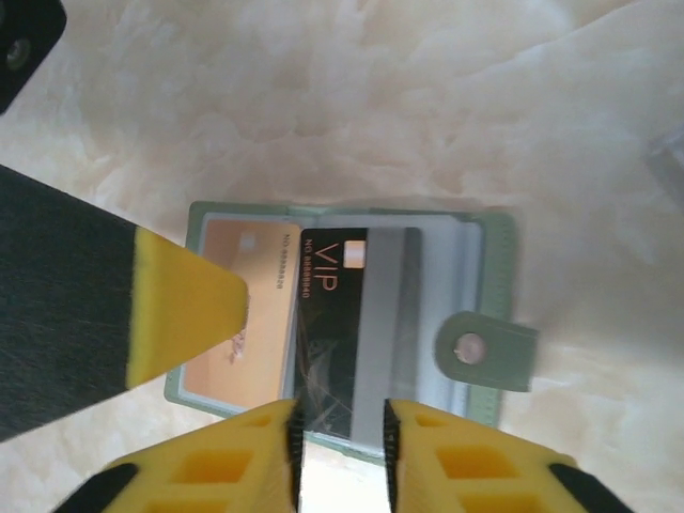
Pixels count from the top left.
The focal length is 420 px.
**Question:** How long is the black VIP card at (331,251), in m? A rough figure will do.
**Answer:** 0.08 meters

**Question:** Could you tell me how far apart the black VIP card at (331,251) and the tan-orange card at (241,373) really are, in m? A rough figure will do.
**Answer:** 0.07 meters

